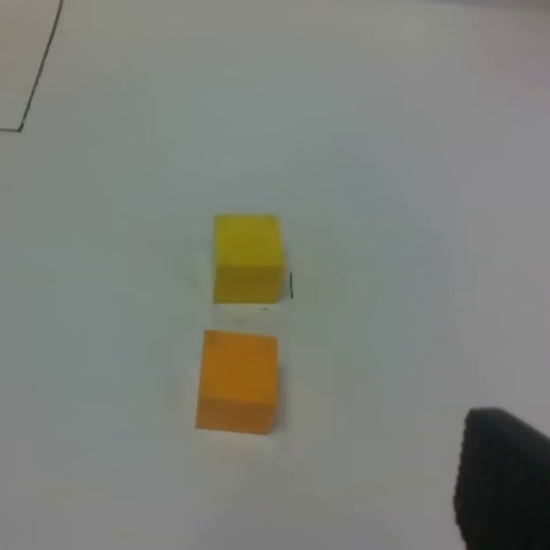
Input: Tell me how far it is between the yellow cube at (248,258) and the orange cube at (236,382).
Output: The estimated distance from the orange cube at (236,382) to the yellow cube at (248,258) is 3.2 inches.
Input: Jaw opening for the orange cube at (236,382)?
Output: To grasp the orange cube at (236,382), the gripper must open about 1.6 inches.
Input: How far from the camera would you say the orange cube at (236,382) is?
Output: The orange cube at (236,382) sits 14.0 inches from the camera.
Input: How wide is the yellow cube at (248,258) where the fingers would close on it?
Output: For the yellow cube at (248,258), the width is 1.6 inches.
